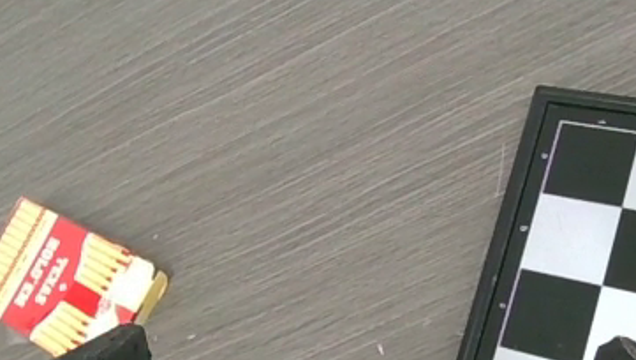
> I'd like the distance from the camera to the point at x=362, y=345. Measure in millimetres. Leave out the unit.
358
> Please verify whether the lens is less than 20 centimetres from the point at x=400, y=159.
Nope.
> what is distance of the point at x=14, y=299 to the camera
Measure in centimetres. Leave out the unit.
42.5
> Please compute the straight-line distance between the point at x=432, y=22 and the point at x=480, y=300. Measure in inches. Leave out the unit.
6.4
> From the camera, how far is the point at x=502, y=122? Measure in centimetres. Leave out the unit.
37.5
